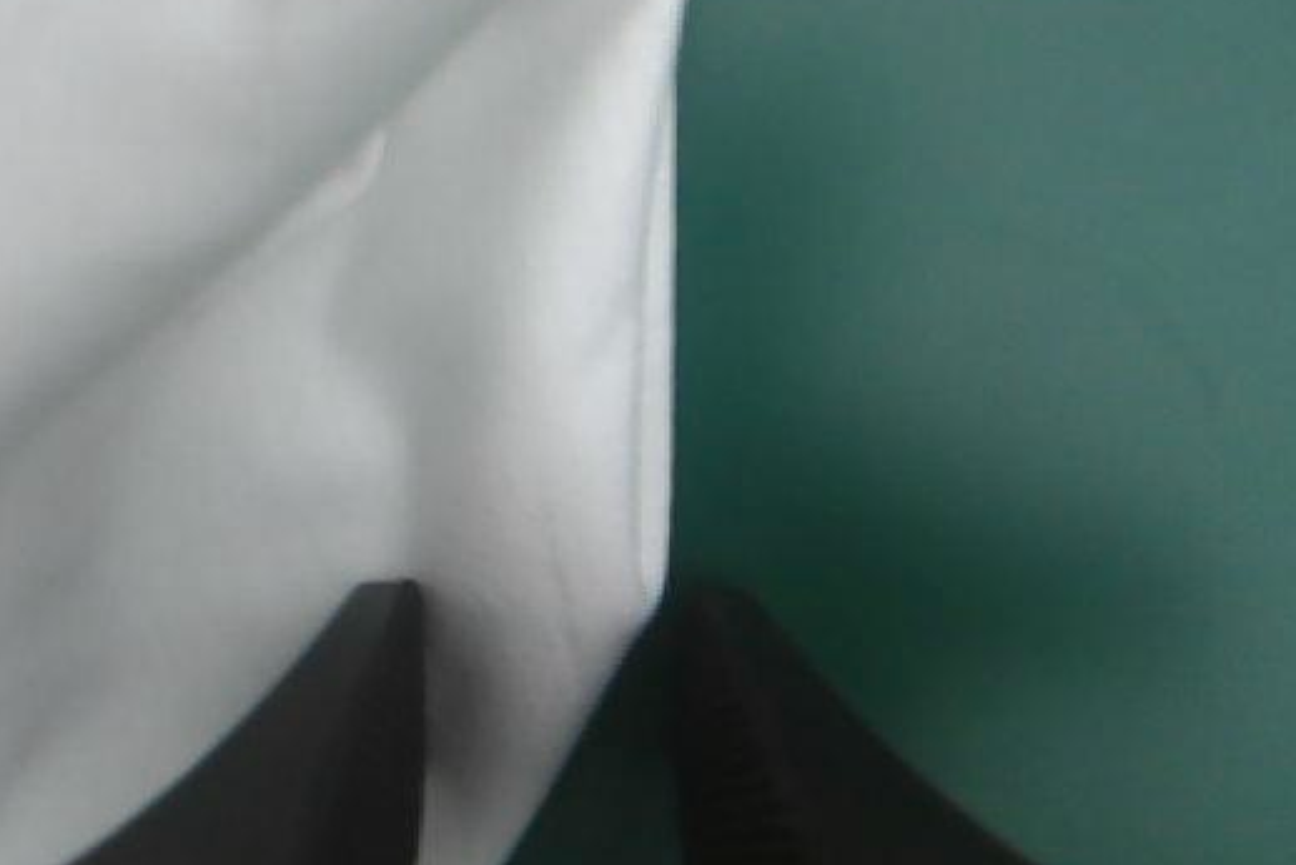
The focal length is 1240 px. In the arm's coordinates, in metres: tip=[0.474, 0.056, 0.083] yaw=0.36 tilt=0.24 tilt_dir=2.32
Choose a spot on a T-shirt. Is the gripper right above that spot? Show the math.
T-shirt: at (116, 254)
Going straight down, the gripper lands at: (552, 673)
Gap right in the picture ~ -0.039 m
Gap up in the picture ~ 0.041 m
Picture right, in the arm's axes = (cos(yaw), sin(yaw)) = (cos(0.36), sin(0.36)) = (0.936, 0.352)
Picture up, in the arm's axes = (-sin(yaw), cos(yaw)) = (-0.352, 0.936)
Move = gap right * picture right + gap up * picture up = -0.039 * (0.936, 0.352) + 0.041 * (-0.352, 0.936) = (-0.051, 0.025) m
Goal = tip + move = (0.474, 0.056) + (-0.051, 0.025) = (0.423, 0.081) m
Distance to move = sqrt((-0.051)**2 + 0.025**2) = 0.057 m
Lined up (within 0.02 m)? 0.057 >= 0.02, so no
